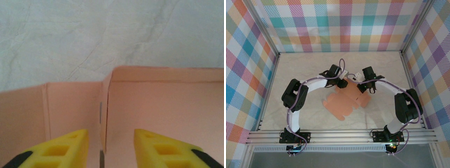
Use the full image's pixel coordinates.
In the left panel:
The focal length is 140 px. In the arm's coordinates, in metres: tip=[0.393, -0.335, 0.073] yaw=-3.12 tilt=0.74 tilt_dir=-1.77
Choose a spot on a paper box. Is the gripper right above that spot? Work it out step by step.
Paper box: at (164, 115)
Spot straight below the gripper: (102, 132)
Offset right in the image ≈ 0.067 m
Offset up in the image ≈ 0.016 m
Image right, in the arm's axes = (cos(yaw), sin(yaw)) = (cos(-3.12), sin(-3.12)) = (-1.000, -0.022)
Image up, in the arm's axes = (-sin(yaw), cos(yaw)) = (0.022, -1.000)
Move = offset right × image right + offset up × image up = 0.067 × (-1.000, -0.022) + 0.016 × (0.022, -1.000) = (-0.067, -0.017) m
Goal = tip + move = (0.393, -0.335) + (-0.067, -0.017) = (0.326, -0.352) m
Distance to move = √((-0.067)² + (-0.017)²) = 0.069 m
Lined up (within 0.02 m)? 0.069 ≥ 0.02, so no
